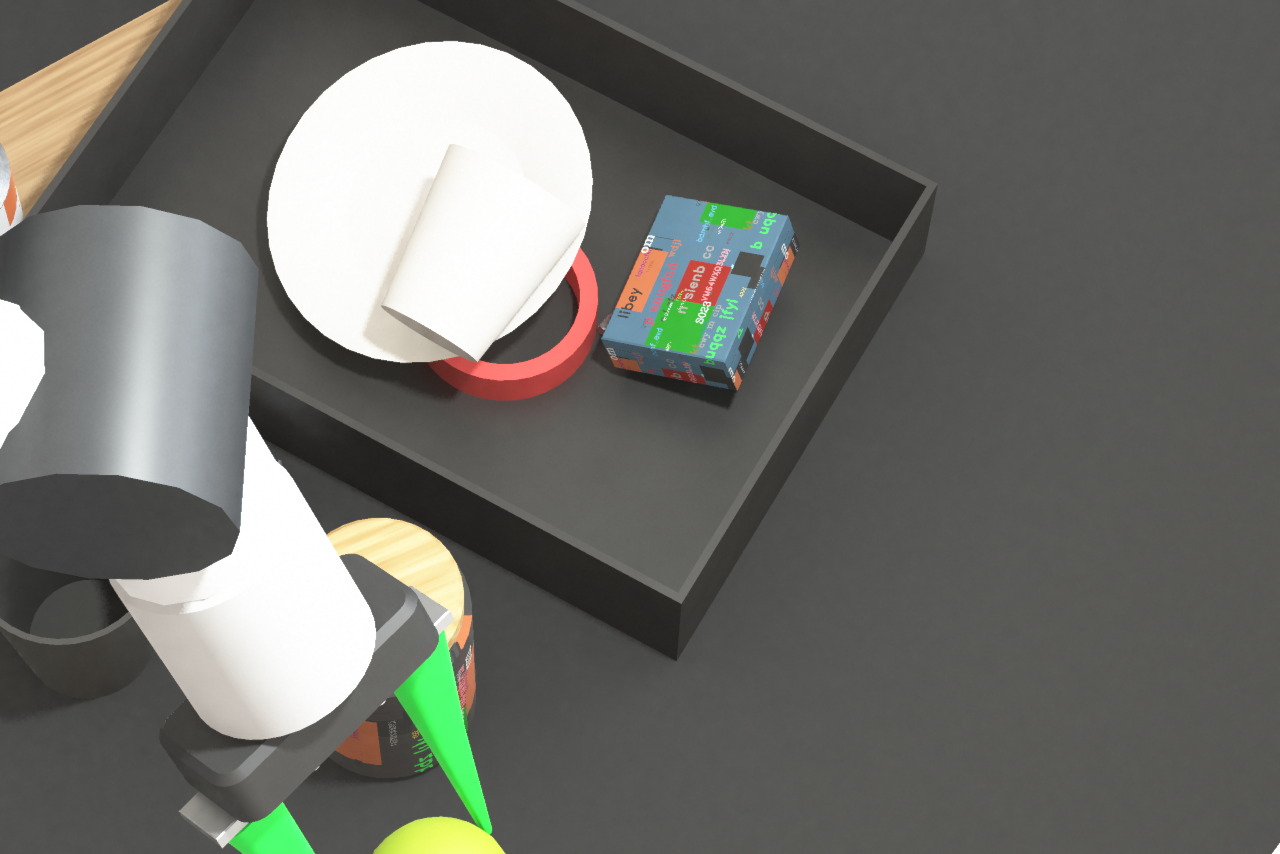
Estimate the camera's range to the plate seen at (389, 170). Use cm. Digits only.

192

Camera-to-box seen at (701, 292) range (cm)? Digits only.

188

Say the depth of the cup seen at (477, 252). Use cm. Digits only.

182

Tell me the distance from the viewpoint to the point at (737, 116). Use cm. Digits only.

193

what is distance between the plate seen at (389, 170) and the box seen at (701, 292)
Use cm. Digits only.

17

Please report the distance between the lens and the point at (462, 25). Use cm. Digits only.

200

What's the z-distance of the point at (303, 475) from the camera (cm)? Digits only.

189

